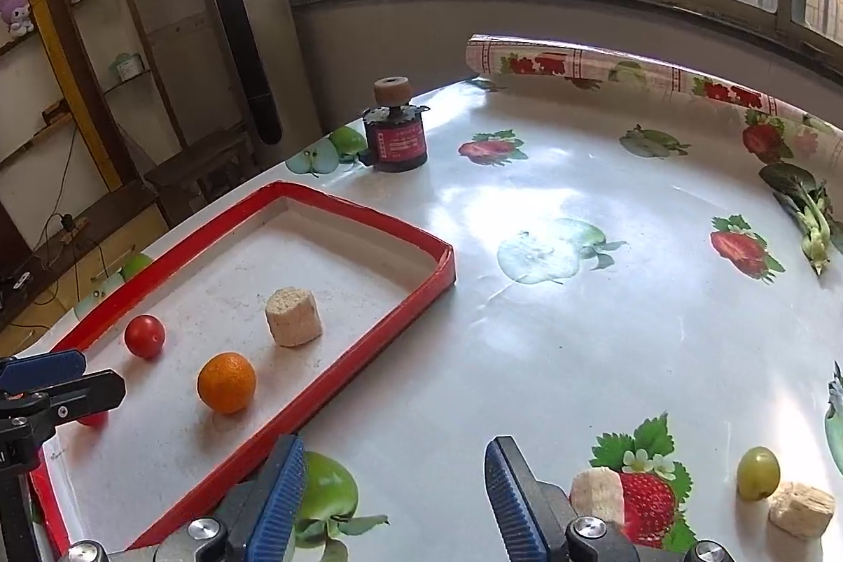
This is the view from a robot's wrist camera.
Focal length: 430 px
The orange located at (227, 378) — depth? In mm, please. 225 mm
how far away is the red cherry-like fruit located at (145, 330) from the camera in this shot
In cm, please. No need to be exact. 27 cm
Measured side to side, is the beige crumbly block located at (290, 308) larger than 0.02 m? yes
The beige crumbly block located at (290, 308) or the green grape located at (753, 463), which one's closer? the green grape
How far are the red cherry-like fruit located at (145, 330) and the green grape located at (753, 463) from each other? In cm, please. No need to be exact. 38 cm
